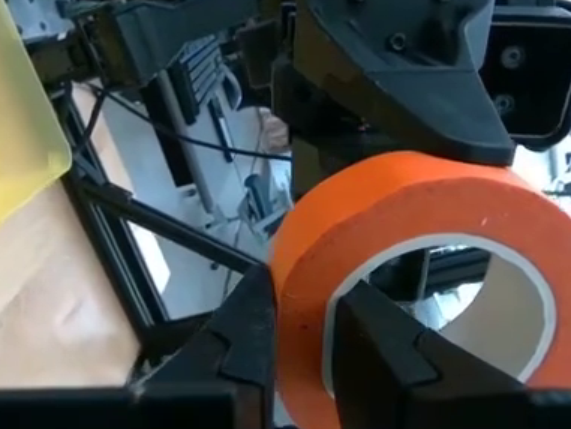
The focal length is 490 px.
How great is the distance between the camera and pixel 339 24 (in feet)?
0.454

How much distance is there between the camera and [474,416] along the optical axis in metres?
0.048

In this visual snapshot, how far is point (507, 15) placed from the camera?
183 mm

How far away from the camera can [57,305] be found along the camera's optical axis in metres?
0.448

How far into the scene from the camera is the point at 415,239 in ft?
0.295

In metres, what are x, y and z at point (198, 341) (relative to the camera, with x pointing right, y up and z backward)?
(-0.013, -0.019, -0.071)

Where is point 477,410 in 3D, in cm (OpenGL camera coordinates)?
(1.8, -1.8, -4.7)

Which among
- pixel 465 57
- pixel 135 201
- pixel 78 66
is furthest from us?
pixel 135 201

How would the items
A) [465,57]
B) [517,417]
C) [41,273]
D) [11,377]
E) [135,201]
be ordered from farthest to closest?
[135,201] > [41,273] > [11,377] > [465,57] > [517,417]

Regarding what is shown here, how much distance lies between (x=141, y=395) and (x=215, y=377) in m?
0.027

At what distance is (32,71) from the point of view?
0.397 meters

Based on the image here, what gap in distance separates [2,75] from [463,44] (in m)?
0.404

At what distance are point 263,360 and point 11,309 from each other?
39.5cm

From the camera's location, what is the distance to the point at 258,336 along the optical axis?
0.238ft

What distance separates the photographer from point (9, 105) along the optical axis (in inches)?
16.10

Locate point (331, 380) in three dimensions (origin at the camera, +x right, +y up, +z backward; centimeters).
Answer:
(0.9, -3.2, -9.7)

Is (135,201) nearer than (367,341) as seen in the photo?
No

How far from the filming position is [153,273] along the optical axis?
63.0 centimetres

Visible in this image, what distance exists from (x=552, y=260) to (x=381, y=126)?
4.8 centimetres

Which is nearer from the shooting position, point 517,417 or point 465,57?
point 517,417

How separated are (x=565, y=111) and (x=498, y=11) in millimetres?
47

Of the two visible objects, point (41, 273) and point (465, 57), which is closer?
point (465, 57)

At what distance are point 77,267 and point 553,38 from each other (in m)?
0.463
